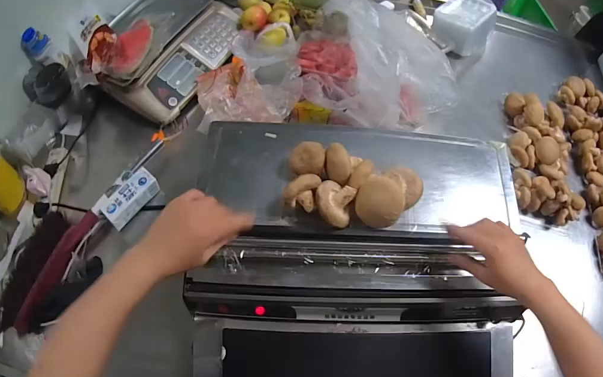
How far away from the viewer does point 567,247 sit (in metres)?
0.646

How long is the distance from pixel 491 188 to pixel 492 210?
0.133 ft

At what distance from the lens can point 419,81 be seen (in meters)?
0.722

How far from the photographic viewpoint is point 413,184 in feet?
1.526

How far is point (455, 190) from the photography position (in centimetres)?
51.4

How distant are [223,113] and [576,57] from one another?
1167 millimetres

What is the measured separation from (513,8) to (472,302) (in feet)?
9.301

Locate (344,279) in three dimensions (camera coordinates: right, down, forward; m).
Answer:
(0.053, 0.116, 0.457)

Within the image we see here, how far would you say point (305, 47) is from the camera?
85.3 cm

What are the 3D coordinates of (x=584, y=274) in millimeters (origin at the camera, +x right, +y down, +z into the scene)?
(605, 175, 608)

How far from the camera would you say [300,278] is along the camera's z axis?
461 millimetres

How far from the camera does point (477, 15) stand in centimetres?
86.3

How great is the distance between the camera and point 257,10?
847mm

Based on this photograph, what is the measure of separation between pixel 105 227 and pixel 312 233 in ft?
1.619

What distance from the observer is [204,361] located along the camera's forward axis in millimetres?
463

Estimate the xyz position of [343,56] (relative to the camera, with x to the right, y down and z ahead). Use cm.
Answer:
(8.5, -31.3, 83.4)
